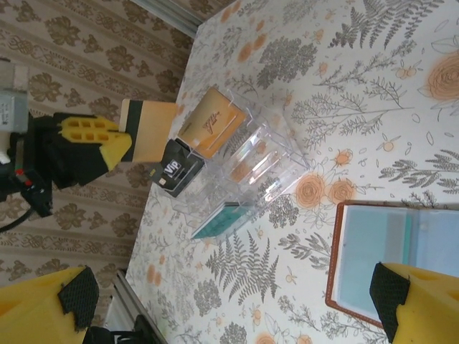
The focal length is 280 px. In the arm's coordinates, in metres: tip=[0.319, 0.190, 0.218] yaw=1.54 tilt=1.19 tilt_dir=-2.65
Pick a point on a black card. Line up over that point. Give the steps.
Black card: at (179, 166)
Going straight down, the gripper lands at: (446, 298)
Error right in the picture: about -0.248 m
Error up in the picture: about 0.189 m
Picture right, in the arm's axes = (cos(yaw), sin(yaw)) = (cos(1.54), sin(1.54)) = (0.031, 1.000)
Picture up, in the arm's axes = (-sin(yaw), cos(yaw)) = (-1.000, 0.031)
Move = error right * picture right + error up * picture up = -0.248 * (0.031, 1.000) + 0.189 * (-1.000, 0.031) = (-0.197, -0.242) m
Target = tip + move = (0.319, 0.190) + (-0.197, -0.242) = (0.122, -0.052) m
Distance to move = sqrt((-0.197)^2 + (-0.242)^2) = 0.312 m
Lined up before the move (within 0.02 m)? 0.312 >= 0.02, so no
